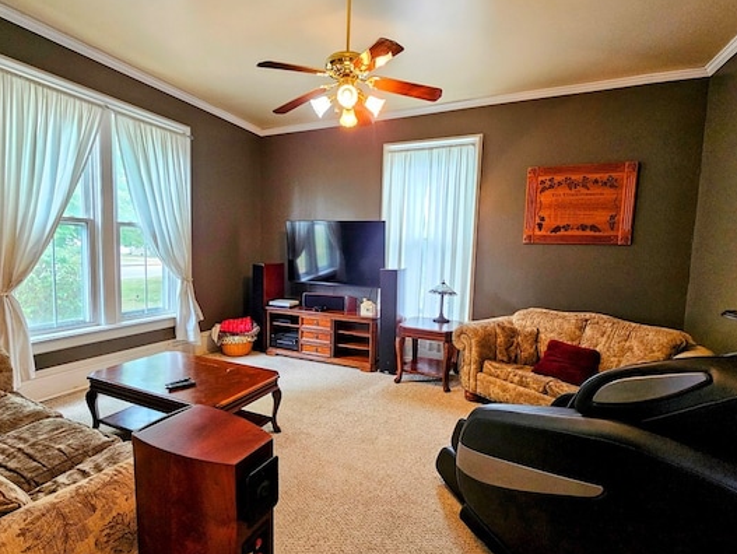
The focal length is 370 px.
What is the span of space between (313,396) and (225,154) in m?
3.13

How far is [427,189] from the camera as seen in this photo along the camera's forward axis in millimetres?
4192

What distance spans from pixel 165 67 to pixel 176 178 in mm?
1017

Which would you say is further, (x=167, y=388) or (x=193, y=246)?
(x=193, y=246)

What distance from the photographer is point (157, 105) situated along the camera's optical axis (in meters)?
3.65

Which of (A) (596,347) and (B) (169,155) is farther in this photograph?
(B) (169,155)

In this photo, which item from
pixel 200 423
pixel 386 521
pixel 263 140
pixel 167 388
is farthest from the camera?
pixel 263 140

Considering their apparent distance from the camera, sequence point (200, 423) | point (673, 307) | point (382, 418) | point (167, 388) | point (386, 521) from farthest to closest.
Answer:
point (673, 307) > point (382, 418) > point (167, 388) > point (386, 521) > point (200, 423)

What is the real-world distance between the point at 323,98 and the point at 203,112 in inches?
95.7

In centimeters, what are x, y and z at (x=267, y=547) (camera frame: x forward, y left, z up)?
(100, 28, -73)

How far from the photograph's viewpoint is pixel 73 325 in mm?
3140

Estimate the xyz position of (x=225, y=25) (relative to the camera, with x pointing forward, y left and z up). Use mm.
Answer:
(2635, 1020, 1782)

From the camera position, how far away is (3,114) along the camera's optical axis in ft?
8.22

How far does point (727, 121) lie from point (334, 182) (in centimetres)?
356

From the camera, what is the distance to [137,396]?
213 cm

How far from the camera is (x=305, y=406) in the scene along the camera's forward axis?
9.90ft

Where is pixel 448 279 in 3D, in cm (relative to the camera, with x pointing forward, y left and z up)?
(418, -87, -3)

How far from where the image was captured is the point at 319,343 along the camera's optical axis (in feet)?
13.9

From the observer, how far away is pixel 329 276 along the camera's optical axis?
4438mm

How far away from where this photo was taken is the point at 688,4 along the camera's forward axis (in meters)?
2.39

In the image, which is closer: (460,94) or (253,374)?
(253,374)

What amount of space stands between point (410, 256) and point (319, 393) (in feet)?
6.14

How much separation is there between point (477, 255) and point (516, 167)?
954 mm
